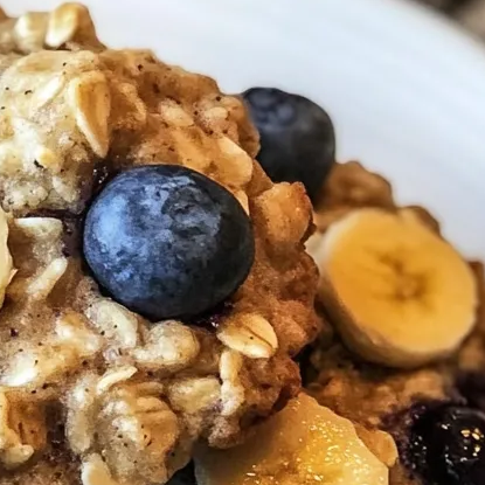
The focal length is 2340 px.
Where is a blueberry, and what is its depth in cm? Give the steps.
Pixel: (167, 242)
Opposite edges: (85, 219), (253, 263)
Size in pixels = √((253 - 85)² + (263 - 219)²) = 174 px
Physical size ≈ 1.7 cm
Distance = focal length · physical size / size in pixels = 2340 · 1.7 / 174 = 22.9 cm
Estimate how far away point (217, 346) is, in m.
0.24
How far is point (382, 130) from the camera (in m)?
0.30
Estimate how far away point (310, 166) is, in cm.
27.8
